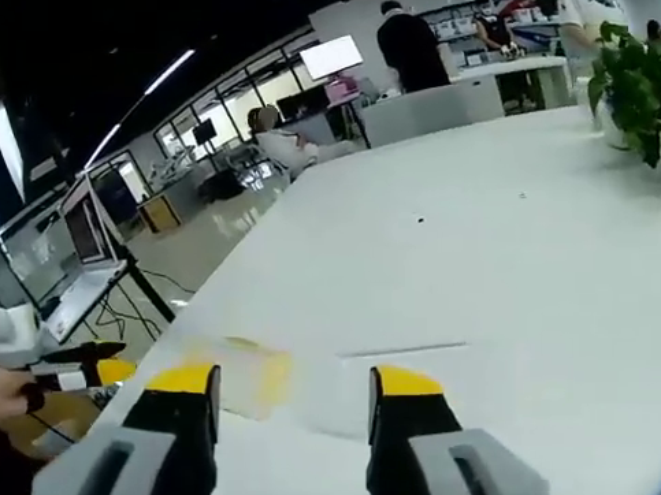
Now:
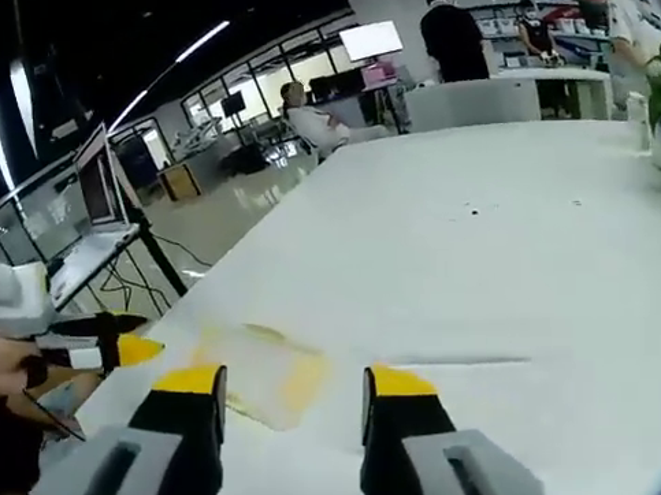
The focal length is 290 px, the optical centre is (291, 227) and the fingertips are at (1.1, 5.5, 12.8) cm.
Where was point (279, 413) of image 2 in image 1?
[256, 405]
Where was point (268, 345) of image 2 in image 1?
[244, 352]
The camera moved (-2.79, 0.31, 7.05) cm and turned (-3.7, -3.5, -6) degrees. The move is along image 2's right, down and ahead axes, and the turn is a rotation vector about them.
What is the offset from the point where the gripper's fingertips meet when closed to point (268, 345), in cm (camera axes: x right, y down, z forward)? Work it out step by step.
In image 1: (244, 352)
Lens distortion: too large to triangulate
Depth by eye ≈ 32.3 cm
Right of the camera ≈ -2.7 cm
Down from the camera ≈ 14.0 cm
Offset = (right, down, depth) - fingertips = (-2.7, 14.0, 32.3) - (1.1, 5.5, 12.8) = (-3.8, 8.5, 19.5) cm
Between the fingers? no
